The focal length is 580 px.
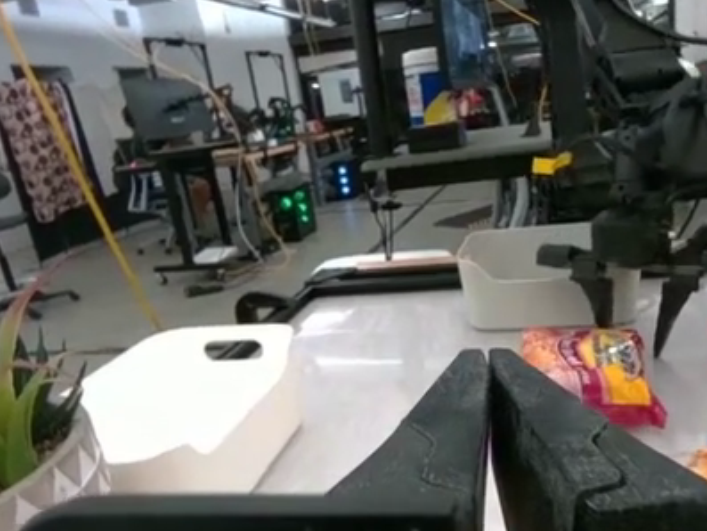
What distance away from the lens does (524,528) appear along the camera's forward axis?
3.22 inches

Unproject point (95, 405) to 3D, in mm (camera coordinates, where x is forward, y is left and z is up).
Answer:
(456, 188, -104)

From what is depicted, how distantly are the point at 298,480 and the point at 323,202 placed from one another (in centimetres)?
559.2

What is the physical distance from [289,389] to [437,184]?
78.2 cm

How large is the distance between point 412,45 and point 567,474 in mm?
1261

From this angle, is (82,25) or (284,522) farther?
(82,25)

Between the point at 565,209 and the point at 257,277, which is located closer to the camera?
the point at 565,209

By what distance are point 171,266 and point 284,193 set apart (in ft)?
3.88

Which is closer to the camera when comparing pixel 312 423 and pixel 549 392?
pixel 549 392

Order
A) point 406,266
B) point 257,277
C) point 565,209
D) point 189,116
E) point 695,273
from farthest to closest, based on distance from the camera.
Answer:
point 189,116
point 257,277
point 406,266
point 565,209
point 695,273

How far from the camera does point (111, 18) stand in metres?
5.59

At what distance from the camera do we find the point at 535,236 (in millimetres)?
697

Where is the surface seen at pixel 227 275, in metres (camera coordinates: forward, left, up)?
(4.531, 0.926, -0.077)

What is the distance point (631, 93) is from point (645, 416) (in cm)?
27.3

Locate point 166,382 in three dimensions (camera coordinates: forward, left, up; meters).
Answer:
(0.523, 0.158, -0.101)

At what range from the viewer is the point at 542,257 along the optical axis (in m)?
0.53

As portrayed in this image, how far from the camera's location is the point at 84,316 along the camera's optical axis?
408.2 cm

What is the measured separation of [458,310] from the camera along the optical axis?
696 millimetres

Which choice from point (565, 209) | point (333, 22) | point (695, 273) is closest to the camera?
point (695, 273)

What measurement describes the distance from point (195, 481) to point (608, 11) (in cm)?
52.6

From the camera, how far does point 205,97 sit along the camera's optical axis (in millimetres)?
4863

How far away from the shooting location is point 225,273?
460.1 centimetres

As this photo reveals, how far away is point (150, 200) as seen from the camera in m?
5.97
